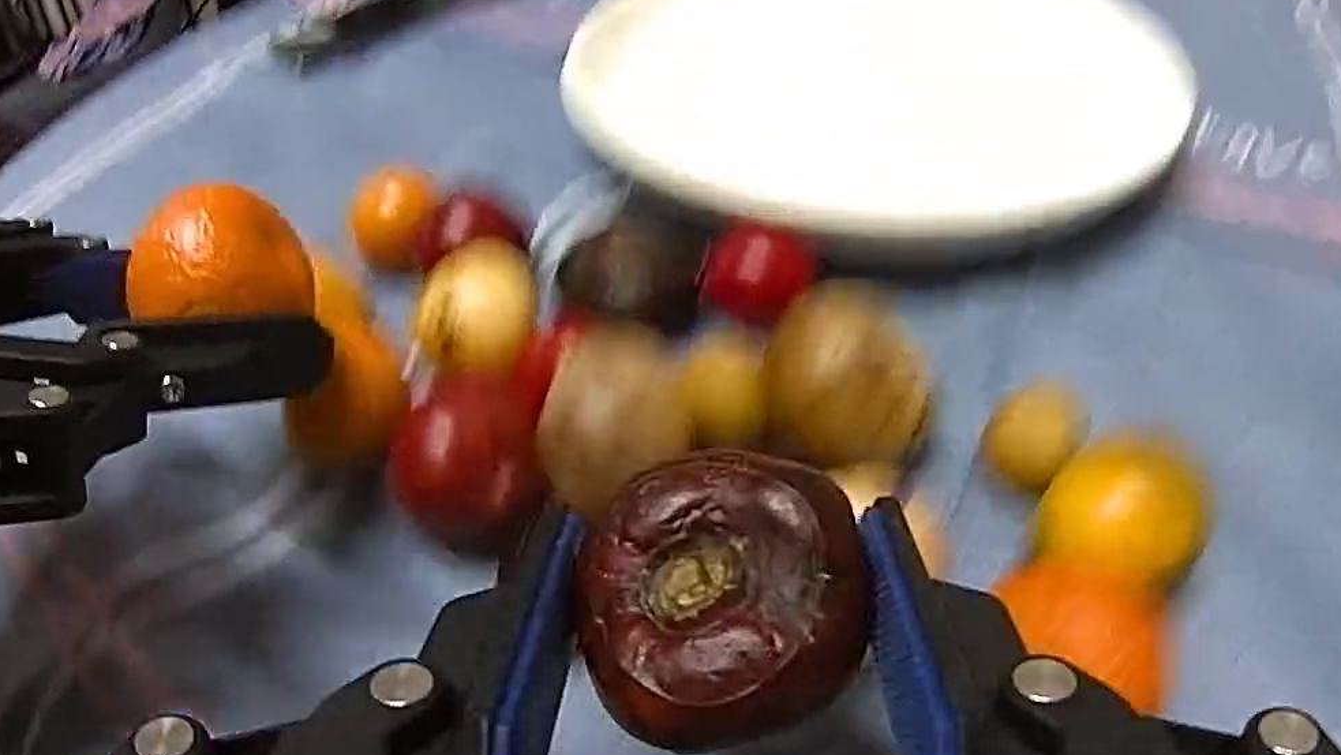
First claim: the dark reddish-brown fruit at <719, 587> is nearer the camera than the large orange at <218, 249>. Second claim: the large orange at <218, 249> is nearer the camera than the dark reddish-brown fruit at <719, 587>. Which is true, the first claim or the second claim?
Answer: The first claim
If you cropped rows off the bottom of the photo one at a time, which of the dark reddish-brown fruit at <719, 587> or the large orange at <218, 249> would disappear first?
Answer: The dark reddish-brown fruit
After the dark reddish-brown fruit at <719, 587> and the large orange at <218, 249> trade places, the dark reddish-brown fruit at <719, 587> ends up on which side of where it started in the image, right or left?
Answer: Left
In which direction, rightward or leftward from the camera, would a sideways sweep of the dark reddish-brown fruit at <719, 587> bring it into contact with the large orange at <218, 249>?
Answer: Leftward
